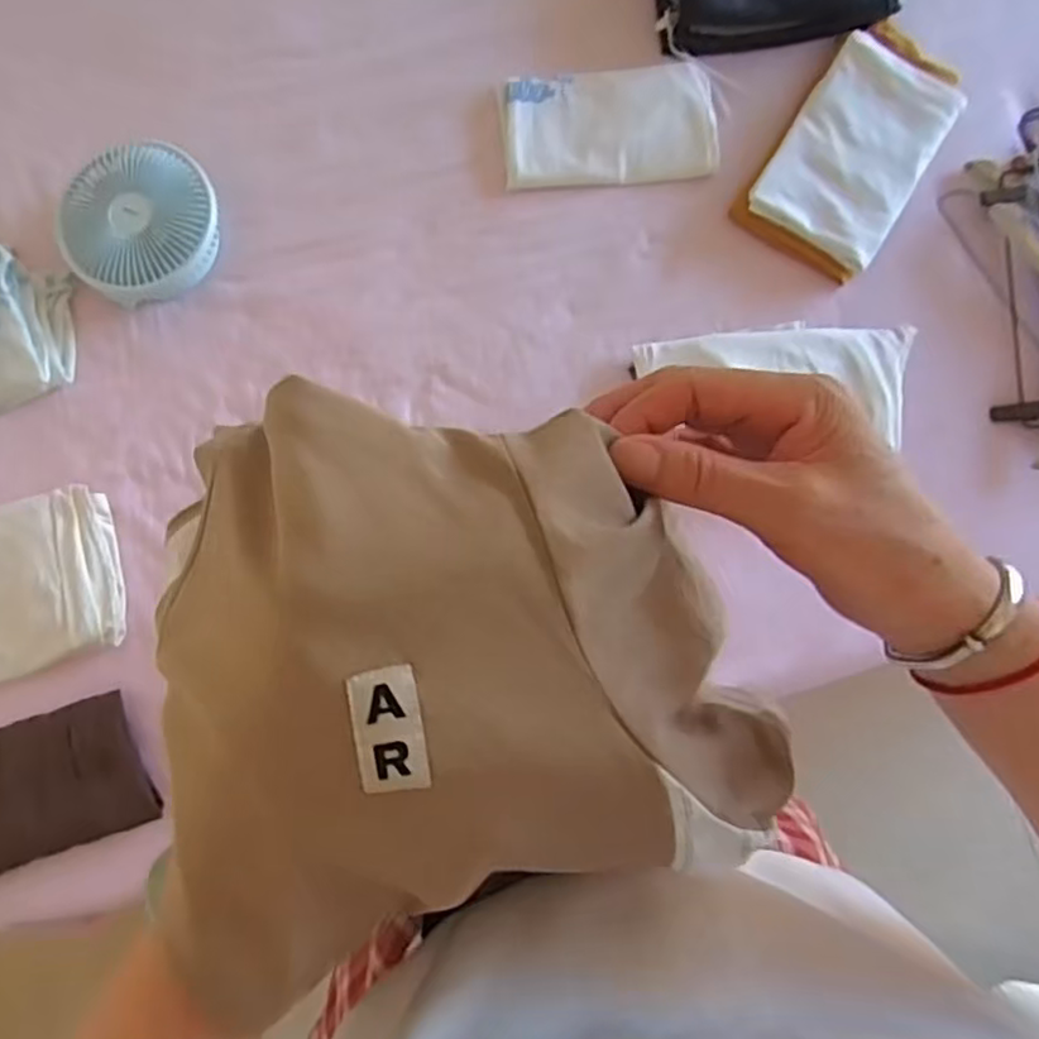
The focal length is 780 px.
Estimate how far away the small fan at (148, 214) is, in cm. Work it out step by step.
Opposite edges: (137, 142), (137, 305)
True size ≈ 19.1 cm
Size in the image = 305 − 142 = 163 px
Distance from the camera = focal length × true size / size in the image = 780 × 19.1 / 163 = 91.4 cm
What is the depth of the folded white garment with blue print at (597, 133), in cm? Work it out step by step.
Opposite edges: (503, 140), (717, 118)
True size ≈ 25.4 cm
Size in the image = √((717 − 503)² + (140 − 118)²) = 215 px
Distance from the camera = focal length × true size / size in the image = 780 × 25.4 / 215 = 92.1 cm
